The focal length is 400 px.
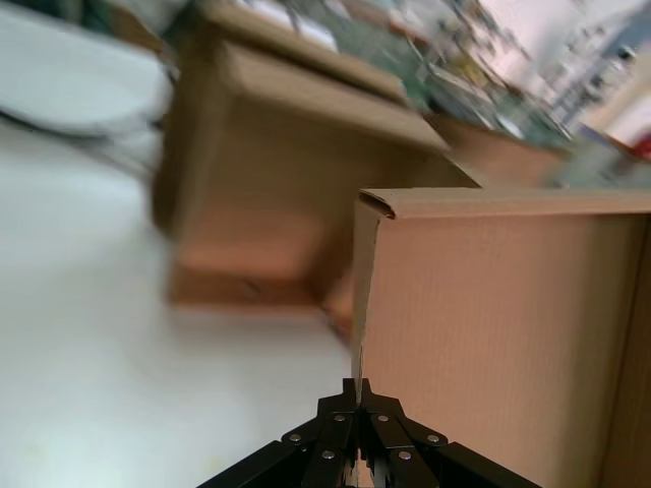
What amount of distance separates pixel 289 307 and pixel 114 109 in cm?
39.3

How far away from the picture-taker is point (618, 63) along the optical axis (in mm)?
5301

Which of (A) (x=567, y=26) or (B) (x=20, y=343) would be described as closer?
(B) (x=20, y=343)

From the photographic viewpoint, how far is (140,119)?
0.58 m

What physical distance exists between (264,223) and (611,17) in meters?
6.52

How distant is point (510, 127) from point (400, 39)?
165.1cm

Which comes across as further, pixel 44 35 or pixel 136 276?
pixel 44 35

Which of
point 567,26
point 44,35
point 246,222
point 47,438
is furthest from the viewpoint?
point 567,26

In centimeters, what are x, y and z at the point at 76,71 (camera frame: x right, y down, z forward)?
(-37.6, -26.2, 59.0)

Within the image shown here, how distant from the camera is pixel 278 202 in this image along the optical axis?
1.198 ft

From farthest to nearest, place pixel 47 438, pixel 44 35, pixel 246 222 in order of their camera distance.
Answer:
pixel 44 35 > pixel 246 222 > pixel 47 438

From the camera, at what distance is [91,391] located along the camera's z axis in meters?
0.32

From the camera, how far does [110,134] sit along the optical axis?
0.53 m

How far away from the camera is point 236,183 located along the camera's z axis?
1.091ft

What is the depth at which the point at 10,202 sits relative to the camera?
0.40 m

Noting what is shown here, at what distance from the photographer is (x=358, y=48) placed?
400.6 centimetres

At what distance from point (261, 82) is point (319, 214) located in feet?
0.49

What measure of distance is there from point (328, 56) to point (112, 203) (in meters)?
0.30

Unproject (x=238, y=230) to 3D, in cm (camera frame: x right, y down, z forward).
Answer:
(-8.5, -1.5, 38.2)

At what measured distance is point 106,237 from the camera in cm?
42.6

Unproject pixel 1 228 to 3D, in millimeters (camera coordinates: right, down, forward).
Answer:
(-314, -18, 379)

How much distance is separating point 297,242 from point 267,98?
0.18m

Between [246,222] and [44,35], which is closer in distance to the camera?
[246,222]
